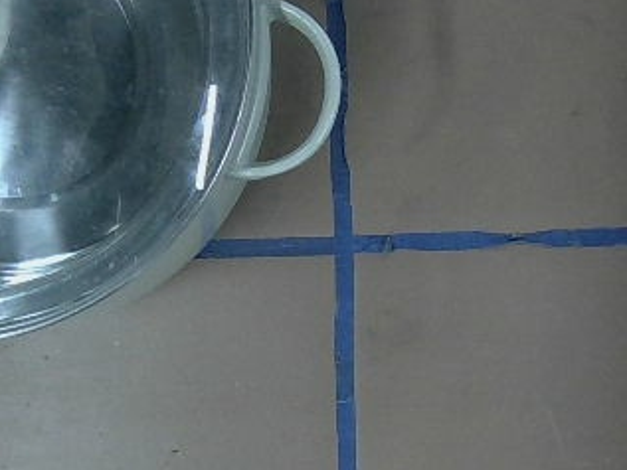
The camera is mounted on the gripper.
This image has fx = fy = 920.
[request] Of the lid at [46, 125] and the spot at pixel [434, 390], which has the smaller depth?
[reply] Between the lid at [46, 125] and the spot at pixel [434, 390], the one that comes first in depth is the lid at [46, 125].
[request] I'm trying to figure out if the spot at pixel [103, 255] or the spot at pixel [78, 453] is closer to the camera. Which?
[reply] When the spot at pixel [103, 255] and the spot at pixel [78, 453] are compared by distance to the camera, the closer is the spot at pixel [103, 255].
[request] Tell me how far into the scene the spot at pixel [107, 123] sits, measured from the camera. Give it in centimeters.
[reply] The camera sees the spot at pixel [107, 123] at a depth of 42.8 cm.
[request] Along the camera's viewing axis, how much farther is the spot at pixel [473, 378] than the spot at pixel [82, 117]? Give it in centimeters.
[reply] Compared with the spot at pixel [82, 117], the spot at pixel [473, 378] is farther from the lens by 6.4 cm.
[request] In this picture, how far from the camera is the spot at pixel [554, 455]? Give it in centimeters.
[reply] Measured from the camera, the spot at pixel [554, 455] is 49.0 cm away.
